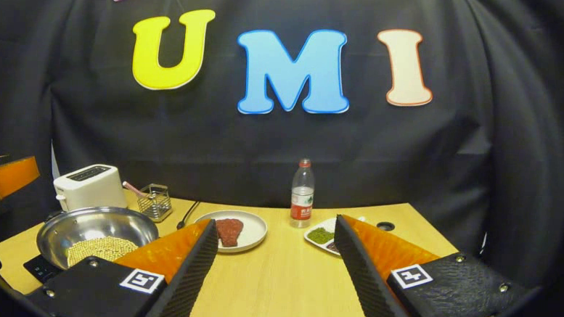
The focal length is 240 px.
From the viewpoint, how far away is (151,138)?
70.1cm

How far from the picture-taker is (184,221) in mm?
632

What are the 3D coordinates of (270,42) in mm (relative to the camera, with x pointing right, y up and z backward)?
(-33, 408, -640)

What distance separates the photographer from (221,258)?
1.641ft

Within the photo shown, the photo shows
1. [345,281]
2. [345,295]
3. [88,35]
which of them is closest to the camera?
[345,295]

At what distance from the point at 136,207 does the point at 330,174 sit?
2.125 ft

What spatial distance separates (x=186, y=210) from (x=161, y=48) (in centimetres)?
63.0

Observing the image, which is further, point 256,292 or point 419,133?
point 419,133

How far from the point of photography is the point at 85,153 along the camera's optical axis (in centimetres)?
64.6

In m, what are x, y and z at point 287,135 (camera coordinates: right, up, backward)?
(0.016, 0.080, -0.710)

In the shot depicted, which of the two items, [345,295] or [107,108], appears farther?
[107,108]

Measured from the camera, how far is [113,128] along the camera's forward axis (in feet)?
2.196

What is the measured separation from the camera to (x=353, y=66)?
2.121 feet

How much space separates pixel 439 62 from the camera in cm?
59.9

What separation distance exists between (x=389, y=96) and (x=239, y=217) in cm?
62.3

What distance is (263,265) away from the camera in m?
0.483

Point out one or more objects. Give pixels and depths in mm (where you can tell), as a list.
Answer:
- flat black cooktop (41, 268)
- white toaster (89, 186): 451 mm

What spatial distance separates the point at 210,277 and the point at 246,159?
0.426 m
